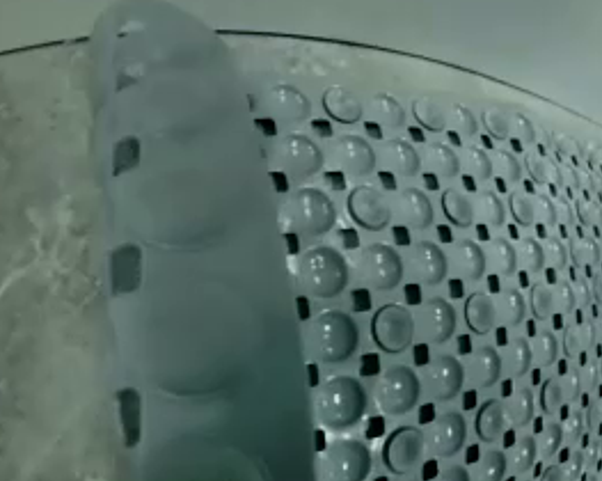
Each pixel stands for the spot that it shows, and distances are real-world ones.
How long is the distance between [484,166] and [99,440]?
25.4 centimetres

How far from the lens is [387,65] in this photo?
210 mm

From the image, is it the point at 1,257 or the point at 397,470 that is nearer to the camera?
the point at 1,257

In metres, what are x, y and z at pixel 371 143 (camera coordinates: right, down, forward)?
(0.038, -0.051, 0.191)

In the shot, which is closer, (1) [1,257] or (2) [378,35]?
(1) [1,257]

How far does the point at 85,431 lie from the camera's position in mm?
98

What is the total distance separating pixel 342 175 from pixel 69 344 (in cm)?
14.6

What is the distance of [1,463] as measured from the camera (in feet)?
0.265

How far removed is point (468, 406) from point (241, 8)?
23.1 centimetres

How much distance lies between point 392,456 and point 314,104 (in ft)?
0.585

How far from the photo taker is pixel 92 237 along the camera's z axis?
123 millimetres

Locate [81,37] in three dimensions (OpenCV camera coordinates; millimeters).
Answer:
(-103, -111, 148)

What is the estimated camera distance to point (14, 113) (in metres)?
0.127

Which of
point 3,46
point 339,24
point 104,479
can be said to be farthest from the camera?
point 339,24

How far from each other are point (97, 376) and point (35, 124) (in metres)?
0.118

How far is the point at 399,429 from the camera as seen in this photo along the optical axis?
151mm

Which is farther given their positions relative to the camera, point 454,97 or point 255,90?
point 454,97

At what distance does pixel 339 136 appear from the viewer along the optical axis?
18.5cm

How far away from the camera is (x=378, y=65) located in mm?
207

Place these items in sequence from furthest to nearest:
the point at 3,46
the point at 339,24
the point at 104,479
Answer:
1. the point at 339,24
2. the point at 3,46
3. the point at 104,479

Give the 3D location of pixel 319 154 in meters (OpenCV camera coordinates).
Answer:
(0.010, -0.042, 0.178)

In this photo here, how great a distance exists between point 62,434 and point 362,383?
5.13 inches

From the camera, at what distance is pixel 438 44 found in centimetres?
21.4
